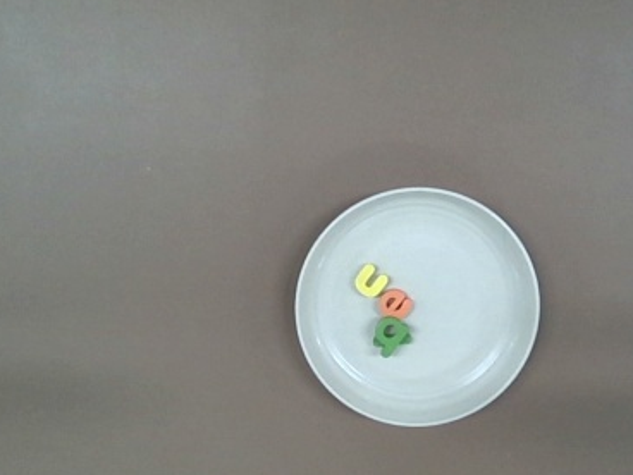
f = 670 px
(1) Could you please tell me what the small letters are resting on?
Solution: A round, pale plate.
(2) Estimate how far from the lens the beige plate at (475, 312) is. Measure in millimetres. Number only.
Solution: 546
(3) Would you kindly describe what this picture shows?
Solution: A pale round plate sits on a plain brownish surface, with a few small colourful letter-shaped pieces on it, seen from above.
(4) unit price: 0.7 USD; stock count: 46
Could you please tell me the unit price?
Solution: 0.7 USD
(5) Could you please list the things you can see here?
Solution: I can see a plate and some yellow, orange and green letter-shaped pieces on a brownish surface.
